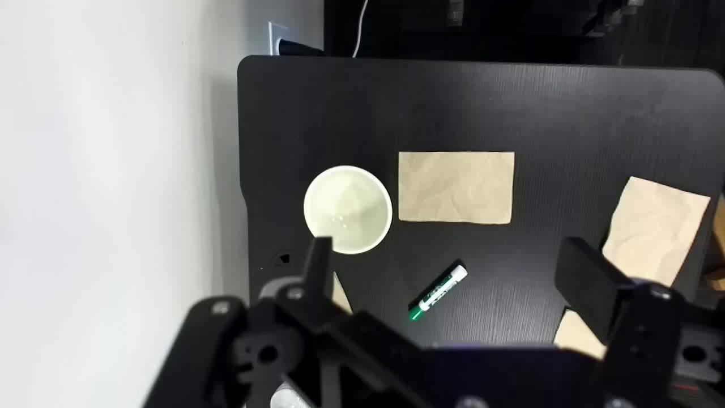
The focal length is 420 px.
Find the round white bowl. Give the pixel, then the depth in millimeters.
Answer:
(345, 199), 640 millimeters

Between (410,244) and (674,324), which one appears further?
(410,244)

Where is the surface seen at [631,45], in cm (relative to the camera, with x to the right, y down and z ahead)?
(84.0, -51.0, 131.8)

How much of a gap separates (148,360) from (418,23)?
3.963ft

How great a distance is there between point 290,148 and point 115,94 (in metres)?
0.247

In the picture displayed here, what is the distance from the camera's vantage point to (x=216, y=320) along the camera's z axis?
0.102 meters

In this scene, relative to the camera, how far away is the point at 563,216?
1.982ft

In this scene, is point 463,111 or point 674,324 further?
point 463,111

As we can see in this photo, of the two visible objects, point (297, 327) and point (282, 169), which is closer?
point (297, 327)

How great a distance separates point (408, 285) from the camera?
0.670 m

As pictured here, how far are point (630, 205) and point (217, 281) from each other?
73.2 cm

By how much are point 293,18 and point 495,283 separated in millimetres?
861

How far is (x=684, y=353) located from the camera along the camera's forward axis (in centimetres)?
11.4

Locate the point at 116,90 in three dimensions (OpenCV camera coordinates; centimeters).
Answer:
(-34.5, -15.9, 57.4)

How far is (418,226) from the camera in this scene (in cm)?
64.4

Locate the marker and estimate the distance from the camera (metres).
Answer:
(439,292), 0.657 metres

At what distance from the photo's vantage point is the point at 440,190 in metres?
0.624

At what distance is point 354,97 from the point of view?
615mm

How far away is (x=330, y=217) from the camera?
644 mm
